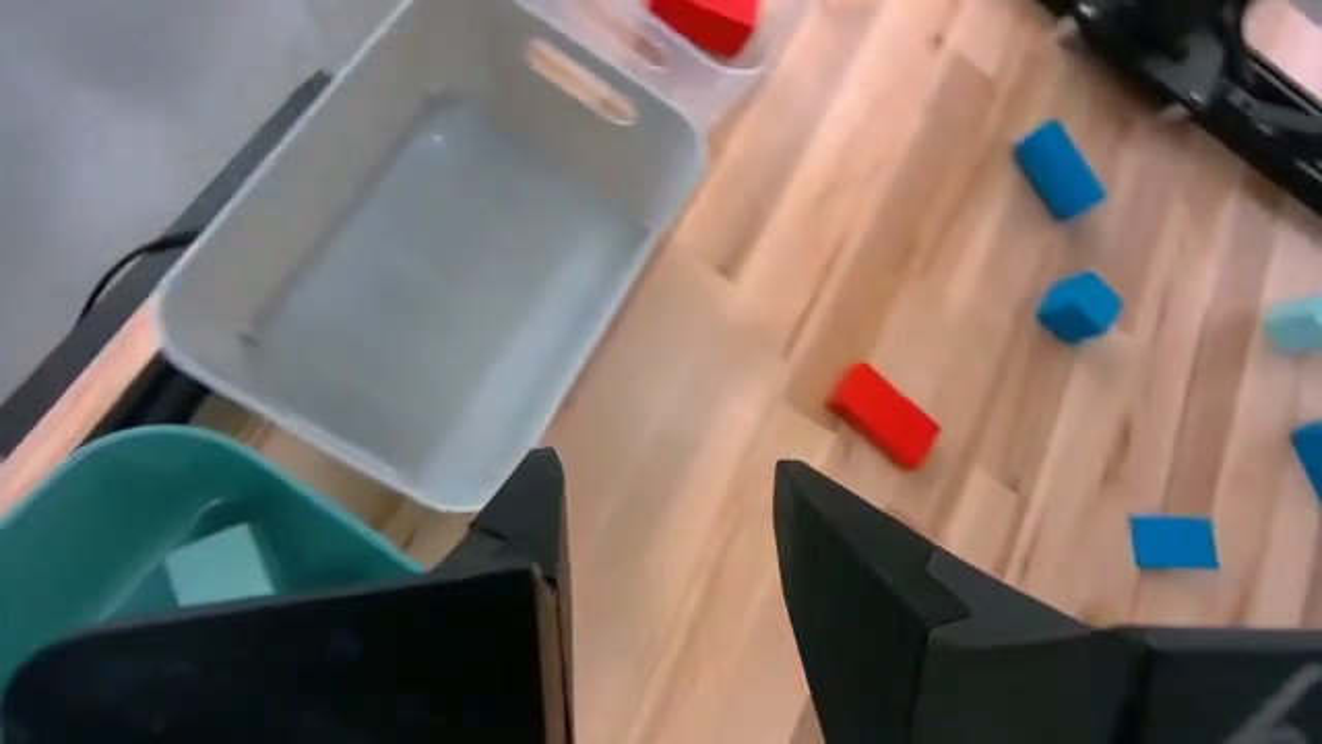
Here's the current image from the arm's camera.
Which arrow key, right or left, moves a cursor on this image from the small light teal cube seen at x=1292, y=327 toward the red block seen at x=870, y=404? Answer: left
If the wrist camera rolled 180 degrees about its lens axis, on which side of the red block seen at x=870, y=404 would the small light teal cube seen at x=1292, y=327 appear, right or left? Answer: left
